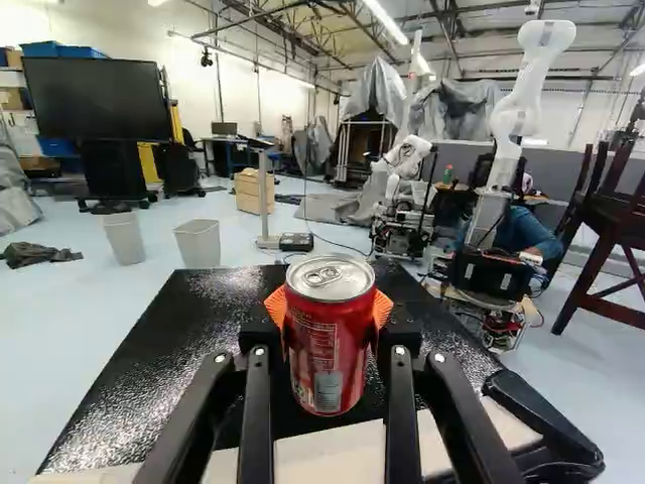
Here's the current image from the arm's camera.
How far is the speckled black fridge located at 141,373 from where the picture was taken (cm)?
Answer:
26.5cm
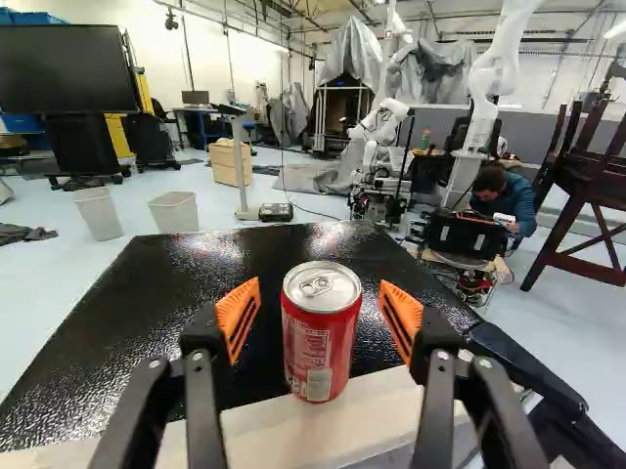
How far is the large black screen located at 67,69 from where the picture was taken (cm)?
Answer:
240.0cm
